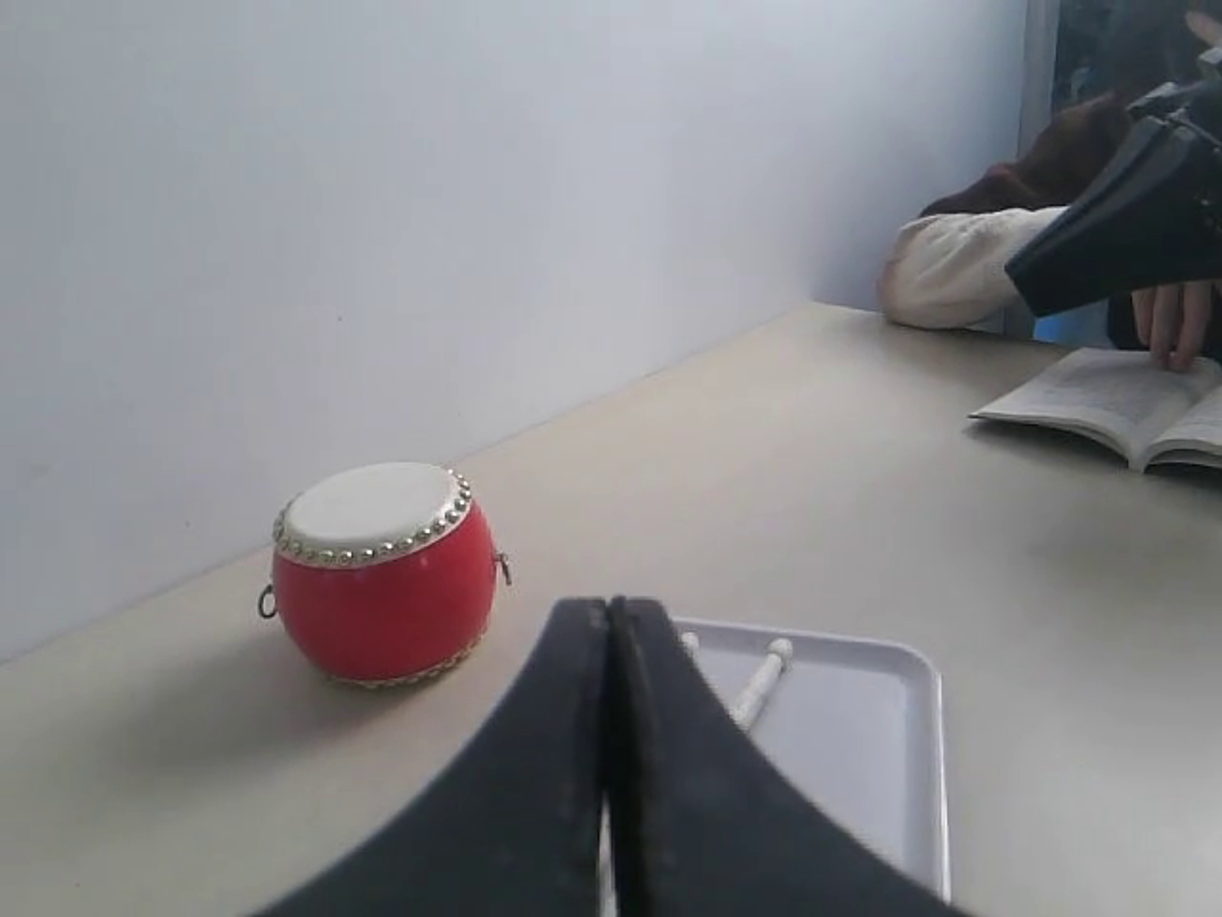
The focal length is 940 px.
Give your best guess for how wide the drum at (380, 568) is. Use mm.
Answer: approximately 134 millimetres
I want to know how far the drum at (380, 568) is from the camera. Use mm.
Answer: approximately 534 millimetres
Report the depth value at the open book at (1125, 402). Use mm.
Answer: approximately 773 millimetres
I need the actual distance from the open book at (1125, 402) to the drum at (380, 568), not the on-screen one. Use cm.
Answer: approximately 60.8 centimetres
